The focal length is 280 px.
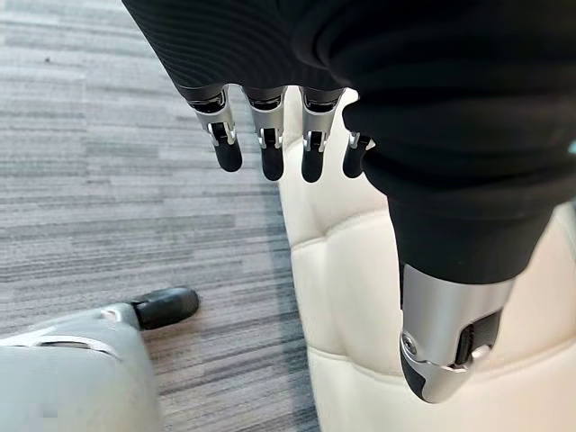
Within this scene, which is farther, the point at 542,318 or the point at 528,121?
the point at 542,318

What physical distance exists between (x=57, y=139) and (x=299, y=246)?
1.784ft

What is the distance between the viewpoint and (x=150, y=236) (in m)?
0.592

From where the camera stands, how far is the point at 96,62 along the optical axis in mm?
637

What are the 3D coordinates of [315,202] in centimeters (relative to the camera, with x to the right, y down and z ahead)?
(3.5, -4.9, 45.9)

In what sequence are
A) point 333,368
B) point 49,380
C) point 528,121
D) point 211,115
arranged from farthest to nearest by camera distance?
1. point 333,368
2. point 49,380
3. point 211,115
4. point 528,121

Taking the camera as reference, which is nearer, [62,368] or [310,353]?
[62,368]

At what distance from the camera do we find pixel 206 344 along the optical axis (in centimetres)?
57.8

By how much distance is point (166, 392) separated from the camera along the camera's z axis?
0.536m

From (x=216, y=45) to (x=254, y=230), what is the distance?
60.1 cm

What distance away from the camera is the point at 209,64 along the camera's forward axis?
0.081 metres

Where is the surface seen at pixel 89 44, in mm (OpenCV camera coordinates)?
(-471, -433, 641)

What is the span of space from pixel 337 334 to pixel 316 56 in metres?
0.418

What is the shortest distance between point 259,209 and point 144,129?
1.031 ft

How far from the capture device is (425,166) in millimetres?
56

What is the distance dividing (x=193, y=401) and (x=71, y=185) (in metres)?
0.493

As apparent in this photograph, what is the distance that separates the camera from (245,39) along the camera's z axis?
7.0 centimetres

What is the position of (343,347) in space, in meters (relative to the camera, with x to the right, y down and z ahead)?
(0.072, 0.171, 0.416)

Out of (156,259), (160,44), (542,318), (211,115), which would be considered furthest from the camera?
(156,259)

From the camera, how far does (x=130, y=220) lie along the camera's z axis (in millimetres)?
588

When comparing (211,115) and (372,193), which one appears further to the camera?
(372,193)

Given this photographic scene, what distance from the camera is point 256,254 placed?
65.6cm

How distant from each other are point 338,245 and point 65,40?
0.769m
